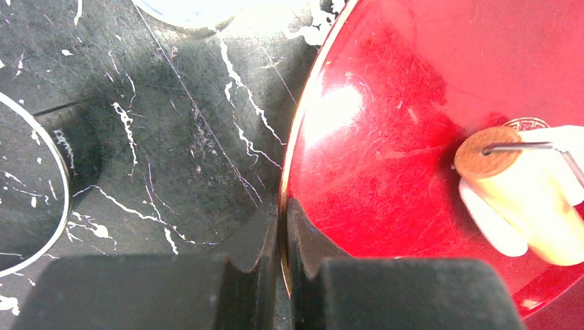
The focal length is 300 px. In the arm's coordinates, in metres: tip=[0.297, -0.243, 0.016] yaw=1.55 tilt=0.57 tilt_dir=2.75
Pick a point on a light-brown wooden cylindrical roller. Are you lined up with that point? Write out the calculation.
Light-brown wooden cylindrical roller: at (509, 178)
Where the gripper would land: (281, 202)
Error right in the picture ~ 0.097 m
Error up in the picture ~ 0.018 m
Picture right, in the arm's axes = (cos(yaw), sin(yaw)) = (cos(1.55), sin(1.55)) = (0.021, 1.000)
Picture up, in the arm's axes = (-sin(yaw), cos(yaw)) = (-1.000, 0.021)
Move = error right * picture right + error up * picture up = 0.097 * (0.021, 1.000) + 0.018 * (-1.000, 0.021) = (-0.016, 0.097) m
Goal = tip + move = (0.297, -0.243) + (-0.016, 0.097) = (0.281, -0.146) m
Distance to move = sqrt((-0.016)**2 + 0.097**2) = 0.098 m
Lined up (within 0.02 m)? 0.098 >= 0.02, so no
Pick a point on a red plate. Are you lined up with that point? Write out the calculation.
Red plate: at (434, 69)
Where the gripper would land: (281, 202)
Error right in the picture ~ 0.076 m
Error up in the picture ~ 0.064 m
Picture right, in the arm's axes = (cos(yaw), sin(yaw)) = (cos(1.55), sin(1.55)) = (0.021, 1.000)
Picture up, in the arm's axes = (-sin(yaw), cos(yaw)) = (-1.000, 0.021)
Move = error right * picture right + error up * picture up = 0.076 * (0.021, 1.000) + 0.064 * (-1.000, 0.021) = (-0.062, 0.077) m
Goal = tip + move = (0.297, -0.243) + (-0.062, 0.077) = (0.235, -0.166) m
Distance to move = sqrt((-0.062)**2 + 0.077**2) = 0.099 m
Lined up (within 0.02 m)? 0.099 >= 0.02, so no
